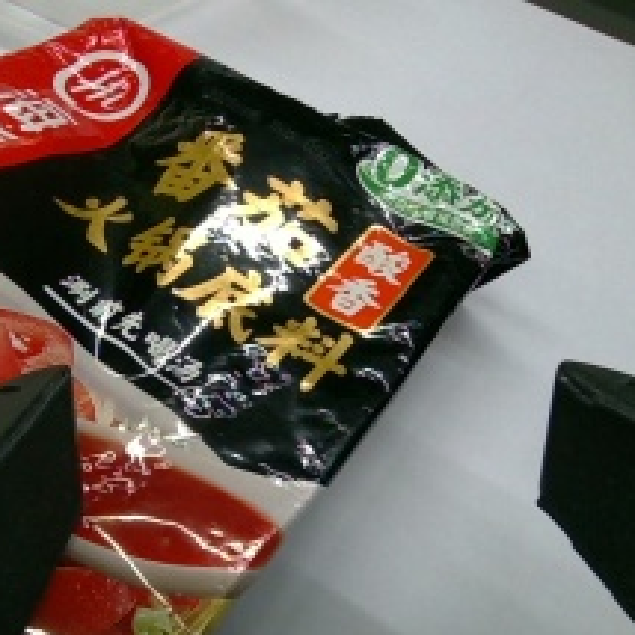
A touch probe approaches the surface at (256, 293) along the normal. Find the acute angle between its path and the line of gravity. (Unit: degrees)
7°.
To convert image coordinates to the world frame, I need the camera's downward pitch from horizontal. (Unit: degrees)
44°.
